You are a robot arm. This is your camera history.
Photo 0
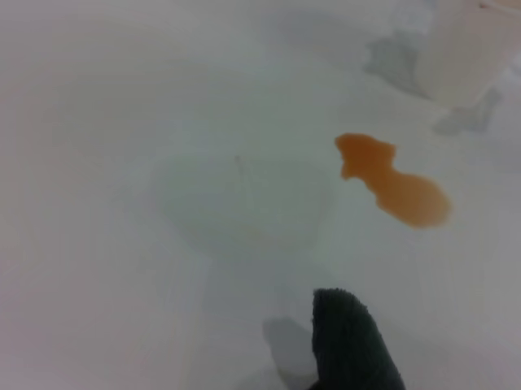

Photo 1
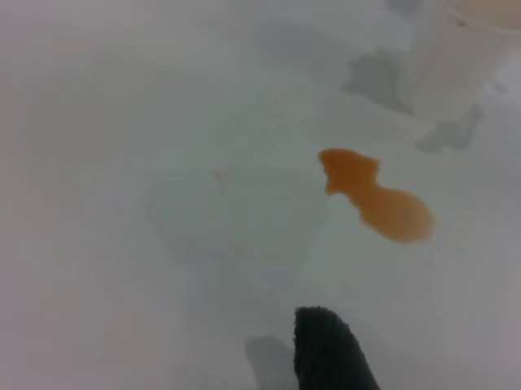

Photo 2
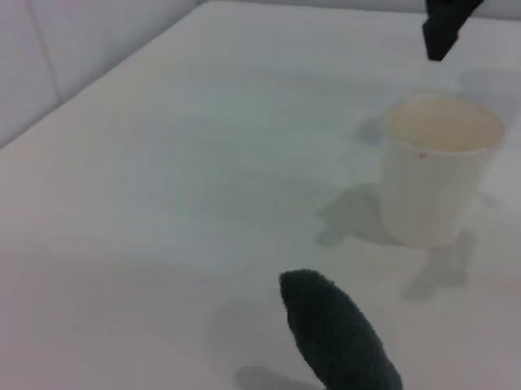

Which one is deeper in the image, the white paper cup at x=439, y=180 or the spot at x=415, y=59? The spot at x=415, y=59
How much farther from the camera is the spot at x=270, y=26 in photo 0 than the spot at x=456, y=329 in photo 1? 12.4 cm
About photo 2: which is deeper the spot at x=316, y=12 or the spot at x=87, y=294 The spot at x=316, y=12
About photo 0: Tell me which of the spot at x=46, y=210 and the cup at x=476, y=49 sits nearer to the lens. The spot at x=46, y=210
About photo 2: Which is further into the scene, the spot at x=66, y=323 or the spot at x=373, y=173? The spot at x=373, y=173
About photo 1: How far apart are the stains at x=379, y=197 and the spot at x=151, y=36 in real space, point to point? 19.8 cm
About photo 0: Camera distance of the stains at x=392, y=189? 29.6 cm
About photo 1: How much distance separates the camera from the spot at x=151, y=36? 35.8 cm
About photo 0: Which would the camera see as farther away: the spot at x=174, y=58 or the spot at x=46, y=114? The spot at x=174, y=58
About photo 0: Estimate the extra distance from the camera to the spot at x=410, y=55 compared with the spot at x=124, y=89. 7.5 cm
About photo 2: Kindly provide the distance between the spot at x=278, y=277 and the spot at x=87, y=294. 11.8 cm
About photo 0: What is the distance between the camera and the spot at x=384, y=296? 25.1 cm
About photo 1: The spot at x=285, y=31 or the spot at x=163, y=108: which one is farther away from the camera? The spot at x=285, y=31
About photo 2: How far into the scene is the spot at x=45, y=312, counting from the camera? 29.5 cm
